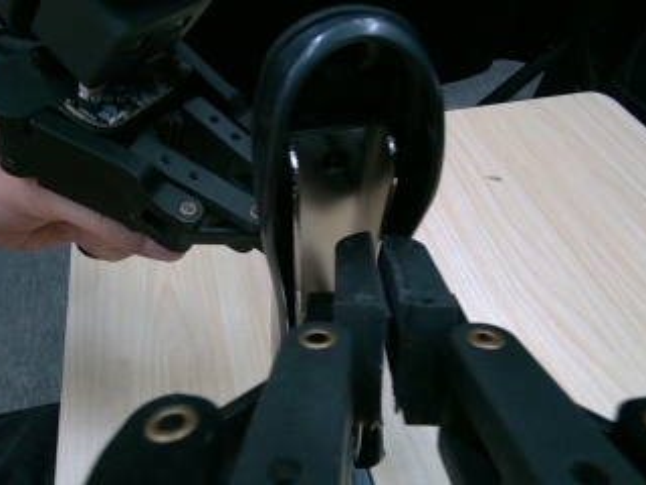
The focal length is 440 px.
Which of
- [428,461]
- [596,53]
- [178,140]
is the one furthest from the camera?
[596,53]

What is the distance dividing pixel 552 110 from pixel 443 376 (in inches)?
20.11

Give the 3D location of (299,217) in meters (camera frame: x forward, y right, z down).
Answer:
(0.091, -0.005, -0.005)

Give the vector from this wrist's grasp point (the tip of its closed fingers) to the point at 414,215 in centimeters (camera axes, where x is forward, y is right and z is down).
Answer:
(-0.6, 1.0, -1.3)

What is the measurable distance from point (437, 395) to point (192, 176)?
0.369 feet

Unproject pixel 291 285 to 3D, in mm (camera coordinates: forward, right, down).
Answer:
(112, -8, 11)

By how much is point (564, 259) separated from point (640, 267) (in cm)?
6.6

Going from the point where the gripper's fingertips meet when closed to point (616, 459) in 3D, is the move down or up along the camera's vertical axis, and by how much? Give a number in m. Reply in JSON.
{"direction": "down", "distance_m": 0.018}

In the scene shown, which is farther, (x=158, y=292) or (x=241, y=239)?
(x=158, y=292)

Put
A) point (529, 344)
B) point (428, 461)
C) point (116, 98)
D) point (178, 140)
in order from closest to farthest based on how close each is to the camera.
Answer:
point (116, 98)
point (178, 140)
point (428, 461)
point (529, 344)

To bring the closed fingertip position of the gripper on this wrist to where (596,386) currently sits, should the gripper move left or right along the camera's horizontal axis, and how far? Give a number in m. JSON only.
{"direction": "right", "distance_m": 0.177}

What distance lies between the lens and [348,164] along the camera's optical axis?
8.8 centimetres

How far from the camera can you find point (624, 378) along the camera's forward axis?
11.77 inches

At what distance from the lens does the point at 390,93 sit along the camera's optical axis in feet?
0.278

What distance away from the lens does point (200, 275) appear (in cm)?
34.2

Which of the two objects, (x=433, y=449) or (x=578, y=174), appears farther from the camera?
(x=578, y=174)

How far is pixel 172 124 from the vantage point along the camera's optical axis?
0.536ft

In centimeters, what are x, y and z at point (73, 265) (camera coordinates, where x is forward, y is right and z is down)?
(34.3, -19.2, 1.8)

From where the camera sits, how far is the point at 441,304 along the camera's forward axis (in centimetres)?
7.7

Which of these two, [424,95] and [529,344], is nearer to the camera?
[424,95]

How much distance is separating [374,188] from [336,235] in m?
0.015

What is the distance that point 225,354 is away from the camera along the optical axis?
0.995ft

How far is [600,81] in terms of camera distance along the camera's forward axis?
133.3cm

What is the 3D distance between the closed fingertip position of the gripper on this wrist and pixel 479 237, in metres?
0.290

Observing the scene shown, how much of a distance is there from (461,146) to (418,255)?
15.26 inches

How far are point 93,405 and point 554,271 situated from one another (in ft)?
1.153

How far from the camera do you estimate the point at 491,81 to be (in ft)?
5.337
